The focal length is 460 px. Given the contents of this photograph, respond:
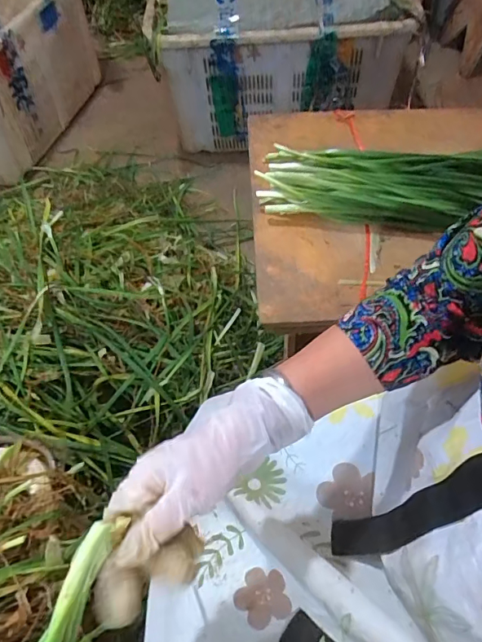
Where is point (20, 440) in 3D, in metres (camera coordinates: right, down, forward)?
(-0.259, 0.140, 0.546)

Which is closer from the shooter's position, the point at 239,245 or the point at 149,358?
the point at 149,358

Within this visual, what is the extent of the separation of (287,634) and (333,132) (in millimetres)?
645

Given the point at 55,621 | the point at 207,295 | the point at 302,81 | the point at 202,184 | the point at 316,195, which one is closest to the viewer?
the point at 55,621

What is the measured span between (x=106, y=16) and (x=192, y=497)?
66.09 inches

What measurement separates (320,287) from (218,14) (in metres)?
0.793

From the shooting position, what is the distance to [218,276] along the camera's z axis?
105.6 cm

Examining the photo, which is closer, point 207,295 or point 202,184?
point 207,295

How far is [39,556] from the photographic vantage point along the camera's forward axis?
0.476 metres

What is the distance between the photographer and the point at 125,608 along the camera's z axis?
0.932 ft

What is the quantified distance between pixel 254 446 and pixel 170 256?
72.3 cm

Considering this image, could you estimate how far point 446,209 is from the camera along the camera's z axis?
1.908 ft

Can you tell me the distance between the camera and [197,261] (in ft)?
3.407

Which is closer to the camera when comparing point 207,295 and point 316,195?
point 316,195

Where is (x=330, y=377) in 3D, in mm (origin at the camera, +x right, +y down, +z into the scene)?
(68, 43, 345)

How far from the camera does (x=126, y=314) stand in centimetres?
85.0

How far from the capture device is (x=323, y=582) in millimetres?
384

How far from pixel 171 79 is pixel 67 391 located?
0.749 m

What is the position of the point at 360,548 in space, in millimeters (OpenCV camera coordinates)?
(109, 206, 417)

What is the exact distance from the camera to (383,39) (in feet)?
3.426

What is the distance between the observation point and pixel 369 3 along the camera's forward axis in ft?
3.398

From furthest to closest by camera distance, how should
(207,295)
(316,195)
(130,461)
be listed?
1. (207,295)
2. (130,461)
3. (316,195)

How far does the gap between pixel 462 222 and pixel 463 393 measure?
6.00 inches
